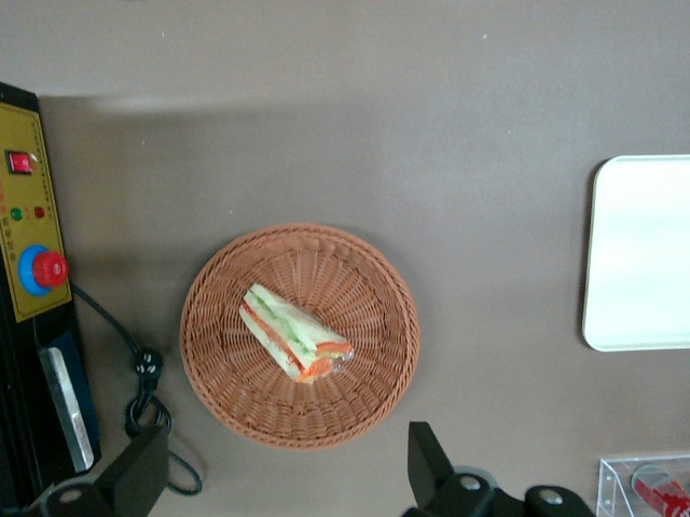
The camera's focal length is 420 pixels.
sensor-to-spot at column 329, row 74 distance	53 cm
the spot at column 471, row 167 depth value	55 cm
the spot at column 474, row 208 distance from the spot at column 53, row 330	53 cm
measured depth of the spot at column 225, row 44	51 cm
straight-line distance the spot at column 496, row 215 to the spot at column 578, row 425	33 cm
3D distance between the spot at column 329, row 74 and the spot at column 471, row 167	22 cm
